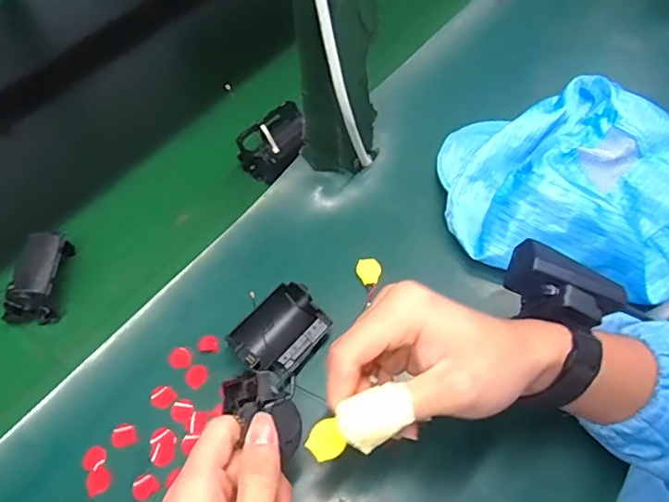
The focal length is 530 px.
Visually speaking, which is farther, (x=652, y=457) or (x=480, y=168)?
(x=480, y=168)

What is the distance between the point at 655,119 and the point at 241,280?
0.381m

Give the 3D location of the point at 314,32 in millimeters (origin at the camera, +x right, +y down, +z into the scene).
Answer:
(-15, -153, 373)

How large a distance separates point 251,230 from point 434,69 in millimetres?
282

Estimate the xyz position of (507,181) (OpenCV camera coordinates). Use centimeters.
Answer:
(15.3, -6.2, 47.6)

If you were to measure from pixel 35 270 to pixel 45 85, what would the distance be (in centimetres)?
28.9

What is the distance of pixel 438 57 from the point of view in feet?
1.947

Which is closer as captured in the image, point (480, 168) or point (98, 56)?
point (480, 168)

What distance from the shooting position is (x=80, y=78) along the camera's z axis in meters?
0.635

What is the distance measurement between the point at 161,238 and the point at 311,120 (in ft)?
0.572

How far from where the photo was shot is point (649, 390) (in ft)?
1.108

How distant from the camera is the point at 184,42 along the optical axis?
2.425ft

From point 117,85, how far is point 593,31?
58.5 cm

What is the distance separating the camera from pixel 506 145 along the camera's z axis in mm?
476

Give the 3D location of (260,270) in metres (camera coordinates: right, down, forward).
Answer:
(-0.064, 0.017, 0.453)

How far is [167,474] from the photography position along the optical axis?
364 mm

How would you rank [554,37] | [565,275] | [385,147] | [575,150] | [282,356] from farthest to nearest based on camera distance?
[554,37] → [385,147] → [575,150] → [282,356] → [565,275]

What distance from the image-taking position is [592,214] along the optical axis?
1.358 ft

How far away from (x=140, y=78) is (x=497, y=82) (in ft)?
1.484

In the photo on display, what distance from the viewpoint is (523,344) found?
0.298 m

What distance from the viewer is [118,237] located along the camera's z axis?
48.6 centimetres

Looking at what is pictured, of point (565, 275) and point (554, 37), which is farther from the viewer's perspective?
point (554, 37)

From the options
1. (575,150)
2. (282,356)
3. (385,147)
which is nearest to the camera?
(282,356)
